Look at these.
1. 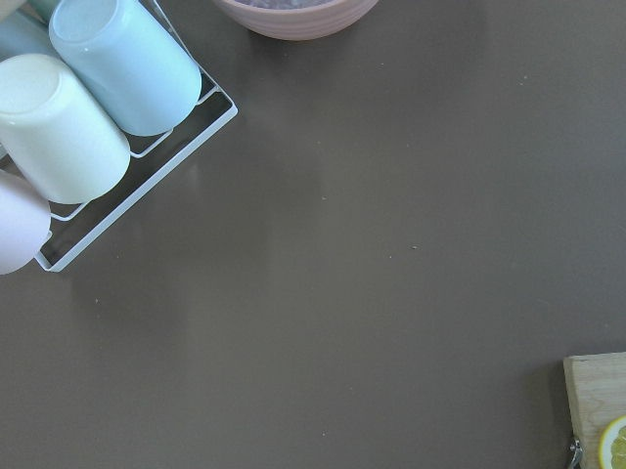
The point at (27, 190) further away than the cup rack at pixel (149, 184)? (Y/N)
N
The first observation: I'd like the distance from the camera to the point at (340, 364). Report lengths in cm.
38.4
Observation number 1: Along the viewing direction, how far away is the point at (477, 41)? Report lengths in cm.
41.8
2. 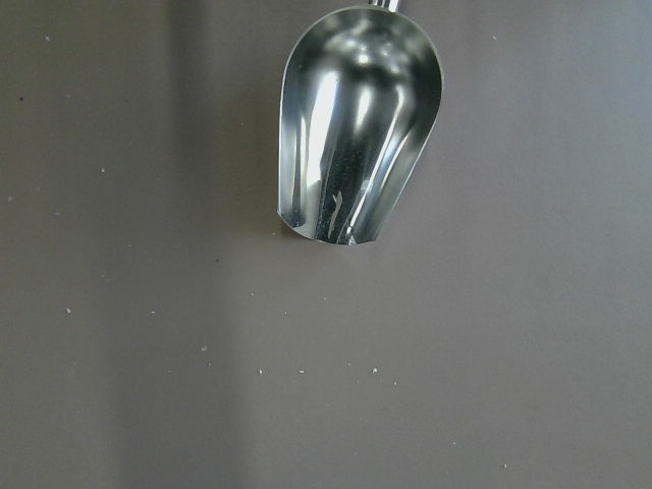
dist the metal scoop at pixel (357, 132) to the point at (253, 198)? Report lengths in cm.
8.3
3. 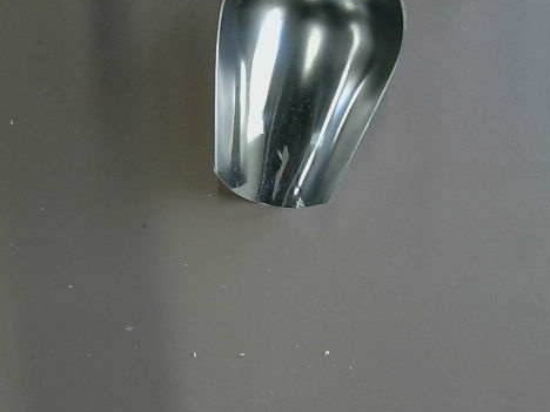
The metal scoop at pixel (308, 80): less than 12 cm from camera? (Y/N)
N
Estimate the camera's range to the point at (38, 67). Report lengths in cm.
31.5
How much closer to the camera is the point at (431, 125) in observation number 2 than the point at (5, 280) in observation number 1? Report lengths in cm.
12.6
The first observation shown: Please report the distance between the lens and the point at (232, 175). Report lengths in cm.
41.8
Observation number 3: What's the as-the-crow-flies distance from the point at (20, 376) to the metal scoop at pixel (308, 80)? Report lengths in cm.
24.5
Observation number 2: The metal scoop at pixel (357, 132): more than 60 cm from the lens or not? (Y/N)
N
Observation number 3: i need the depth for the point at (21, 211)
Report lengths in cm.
32.0
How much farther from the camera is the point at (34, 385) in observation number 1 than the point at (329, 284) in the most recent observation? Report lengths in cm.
7.1
